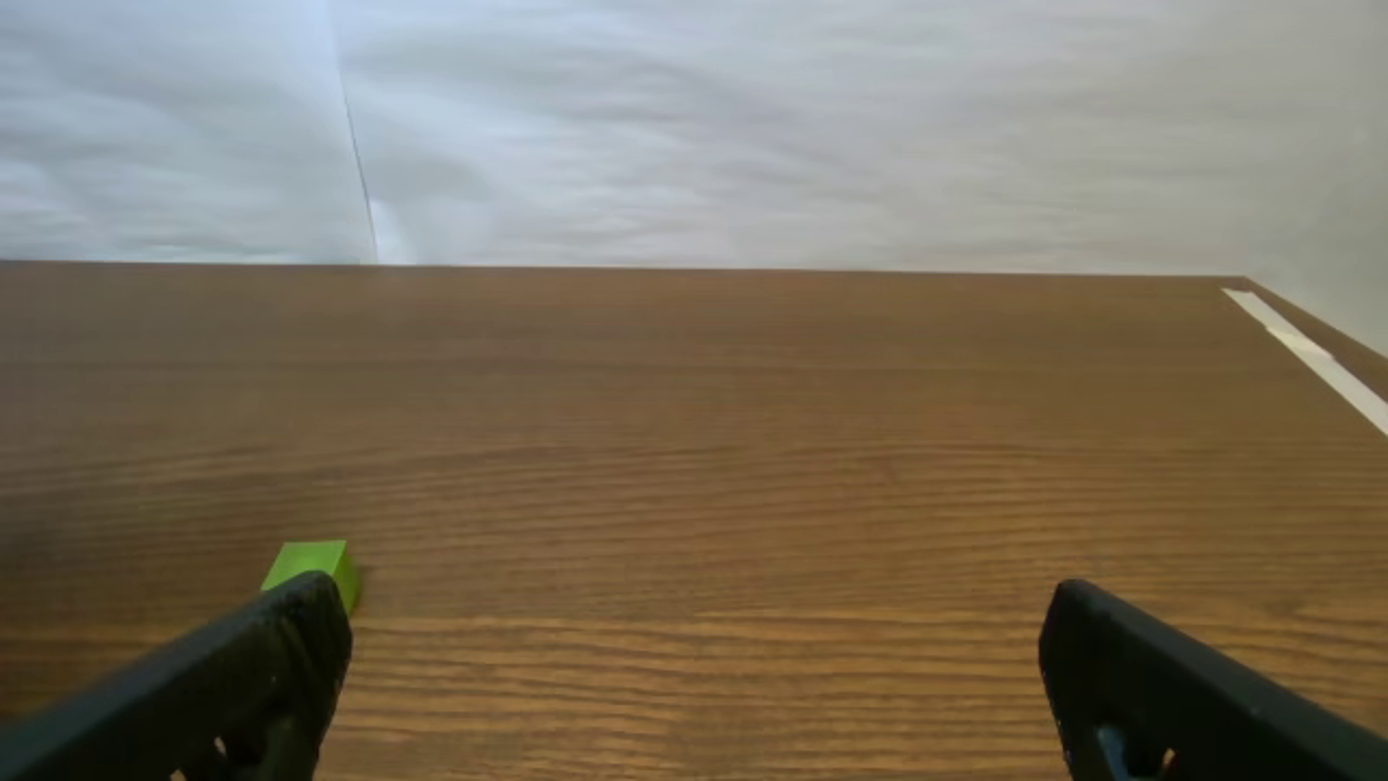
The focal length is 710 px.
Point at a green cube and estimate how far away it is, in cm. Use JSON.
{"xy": [306, 556], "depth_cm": 30.5}
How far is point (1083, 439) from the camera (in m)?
0.443
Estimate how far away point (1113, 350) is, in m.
0.545
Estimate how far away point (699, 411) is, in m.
0.455
